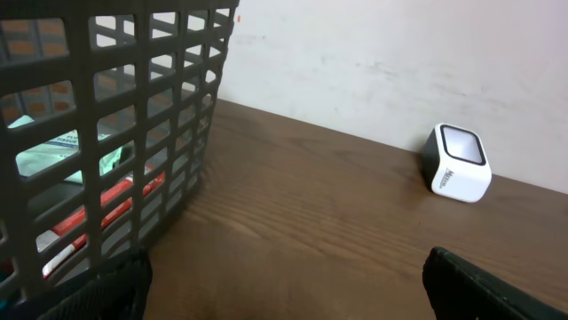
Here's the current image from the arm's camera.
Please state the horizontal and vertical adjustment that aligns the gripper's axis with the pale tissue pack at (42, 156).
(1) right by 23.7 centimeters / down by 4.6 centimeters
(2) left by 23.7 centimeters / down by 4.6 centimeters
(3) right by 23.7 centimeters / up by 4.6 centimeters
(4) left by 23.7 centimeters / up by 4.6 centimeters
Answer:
(2) left by 23.7 centimeters / down by 4.6 centimeters
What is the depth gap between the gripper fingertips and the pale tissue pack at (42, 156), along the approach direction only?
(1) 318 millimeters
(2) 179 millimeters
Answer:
(2) 179 millimeters
